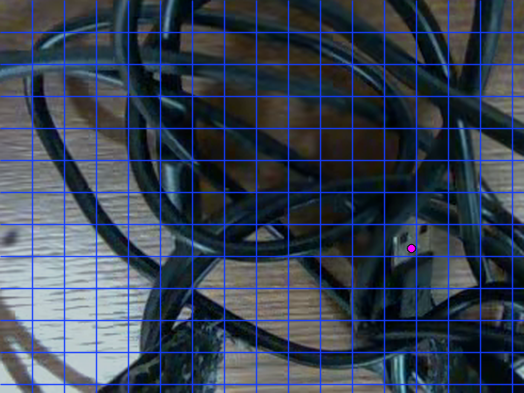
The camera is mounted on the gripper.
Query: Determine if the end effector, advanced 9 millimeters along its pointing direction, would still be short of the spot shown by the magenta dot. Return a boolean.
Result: True
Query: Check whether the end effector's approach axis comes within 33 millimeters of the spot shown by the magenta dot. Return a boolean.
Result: True
